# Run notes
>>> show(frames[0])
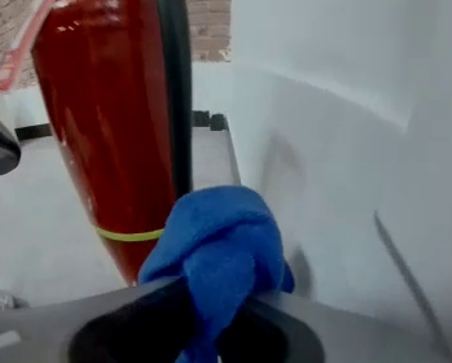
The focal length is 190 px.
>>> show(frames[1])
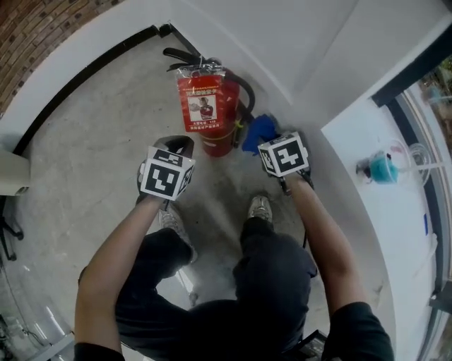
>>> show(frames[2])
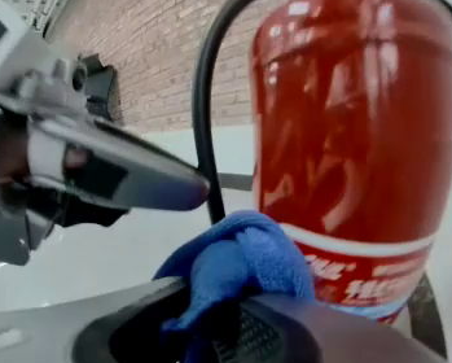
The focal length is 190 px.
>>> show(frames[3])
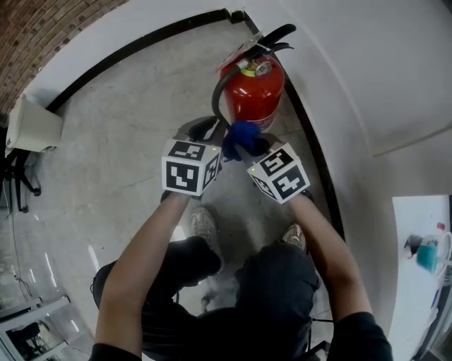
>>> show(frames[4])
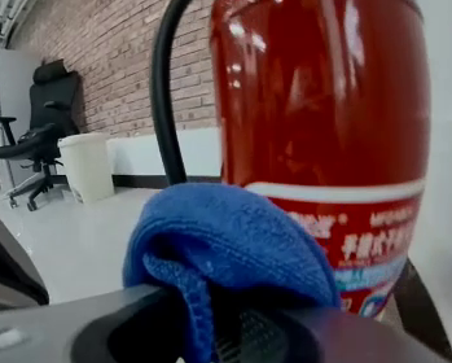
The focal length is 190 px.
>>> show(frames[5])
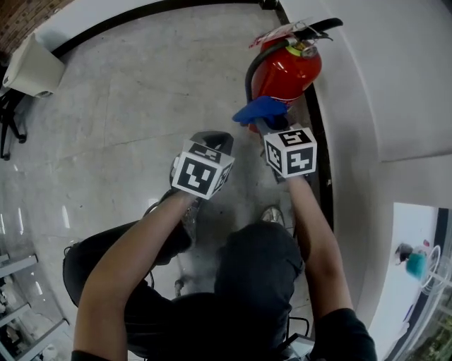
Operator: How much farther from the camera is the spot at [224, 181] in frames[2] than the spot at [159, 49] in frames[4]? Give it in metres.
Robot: 1.010 m
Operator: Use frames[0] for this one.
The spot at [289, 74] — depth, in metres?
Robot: 0.205 m
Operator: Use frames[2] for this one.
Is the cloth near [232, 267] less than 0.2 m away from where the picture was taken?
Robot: Yes
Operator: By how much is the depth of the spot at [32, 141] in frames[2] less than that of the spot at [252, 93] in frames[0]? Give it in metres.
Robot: 0.336 m
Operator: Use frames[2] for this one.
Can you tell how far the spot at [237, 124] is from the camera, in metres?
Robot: 1.034 m
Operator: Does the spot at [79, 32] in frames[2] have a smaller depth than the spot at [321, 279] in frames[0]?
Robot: No
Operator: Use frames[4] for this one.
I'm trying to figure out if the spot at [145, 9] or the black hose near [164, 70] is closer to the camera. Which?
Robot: The black hose near [164, 70]
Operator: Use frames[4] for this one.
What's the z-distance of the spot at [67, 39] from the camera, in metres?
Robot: 1.229 m
